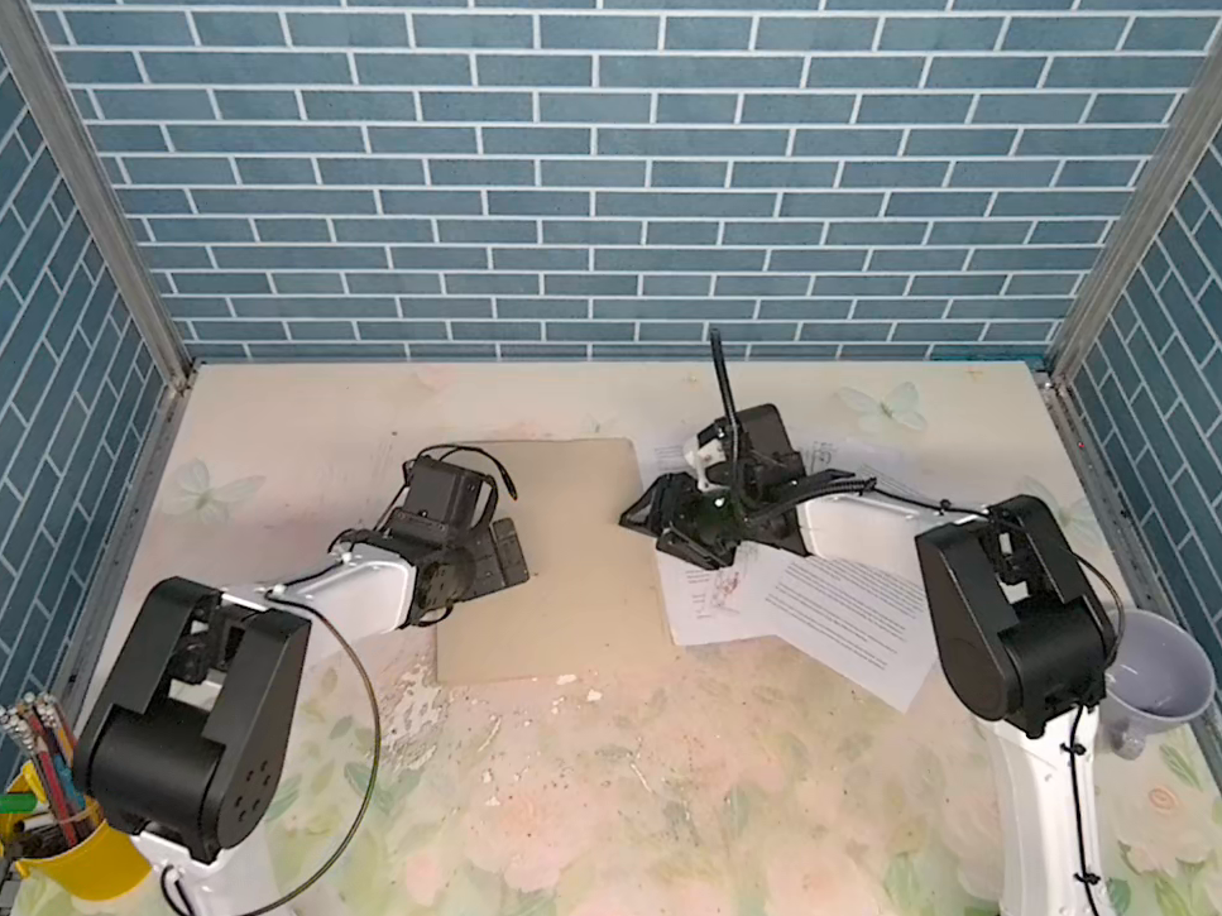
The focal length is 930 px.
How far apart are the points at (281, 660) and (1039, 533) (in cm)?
48.2
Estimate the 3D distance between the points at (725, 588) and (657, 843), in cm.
28.1
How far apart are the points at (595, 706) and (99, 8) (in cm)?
84.9
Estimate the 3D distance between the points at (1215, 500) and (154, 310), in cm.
124.6
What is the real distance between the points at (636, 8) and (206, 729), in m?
0.76
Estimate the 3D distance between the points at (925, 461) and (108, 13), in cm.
102.9
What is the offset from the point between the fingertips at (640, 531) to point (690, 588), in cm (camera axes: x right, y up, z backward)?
5.5, -6.2, 1.3
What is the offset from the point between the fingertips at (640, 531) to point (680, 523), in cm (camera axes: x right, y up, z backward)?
3.5, 1.7, 10.0
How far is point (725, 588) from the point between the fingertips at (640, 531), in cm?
11.3
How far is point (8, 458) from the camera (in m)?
0.92
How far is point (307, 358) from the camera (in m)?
1.26
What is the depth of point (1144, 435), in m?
1.11
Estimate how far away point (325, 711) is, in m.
0.93
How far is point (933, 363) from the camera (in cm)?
128.0
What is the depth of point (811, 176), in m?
1.06
